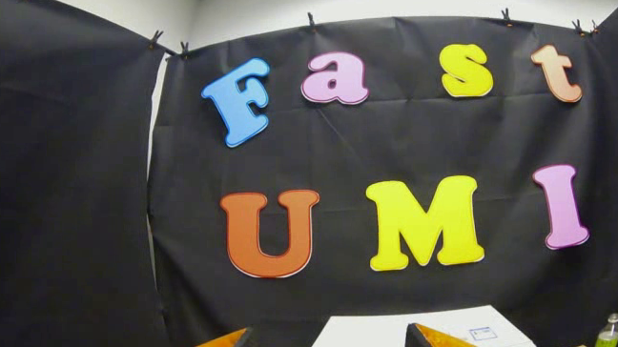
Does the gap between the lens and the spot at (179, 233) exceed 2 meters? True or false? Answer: False
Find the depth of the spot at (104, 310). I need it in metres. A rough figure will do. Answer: 0.64
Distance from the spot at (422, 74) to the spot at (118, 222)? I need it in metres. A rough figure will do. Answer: 1.07
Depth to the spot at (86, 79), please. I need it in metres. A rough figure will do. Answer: 0.73
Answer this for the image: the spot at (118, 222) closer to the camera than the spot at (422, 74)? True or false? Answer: True
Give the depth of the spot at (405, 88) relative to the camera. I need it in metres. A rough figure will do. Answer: 0.90
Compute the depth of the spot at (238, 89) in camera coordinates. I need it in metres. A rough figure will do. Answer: 1.00
